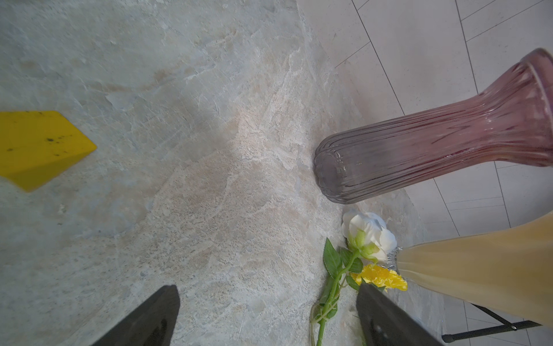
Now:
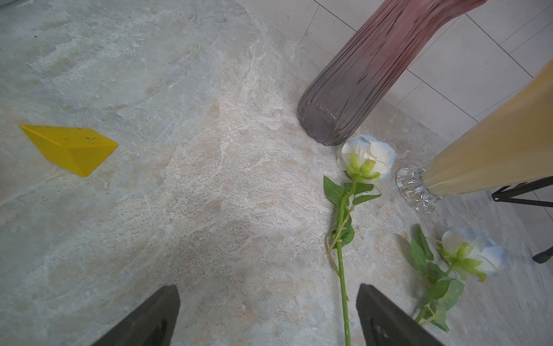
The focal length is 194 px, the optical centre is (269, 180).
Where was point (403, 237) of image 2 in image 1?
hidden
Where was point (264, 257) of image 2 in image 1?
[239, 333]
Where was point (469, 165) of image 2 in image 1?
[442, 271]
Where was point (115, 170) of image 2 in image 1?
[82, 188]
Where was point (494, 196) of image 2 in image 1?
hidden
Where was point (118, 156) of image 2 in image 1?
[91, 165]
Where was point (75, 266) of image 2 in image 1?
out of view
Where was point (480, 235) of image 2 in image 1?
hidden
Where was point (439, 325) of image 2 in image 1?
out of view
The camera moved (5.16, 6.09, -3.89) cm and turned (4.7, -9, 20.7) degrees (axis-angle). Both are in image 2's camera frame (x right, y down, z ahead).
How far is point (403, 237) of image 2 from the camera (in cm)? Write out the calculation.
Match in image 1: hidden, so can't triangulate
Depth ≈ 29.4 cm
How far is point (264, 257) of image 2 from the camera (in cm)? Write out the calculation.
Match in image 1: (239, 333)
Lens distortion: small, but non-square pixels can throw off triangulation
Depth ≈ 19.4 cm
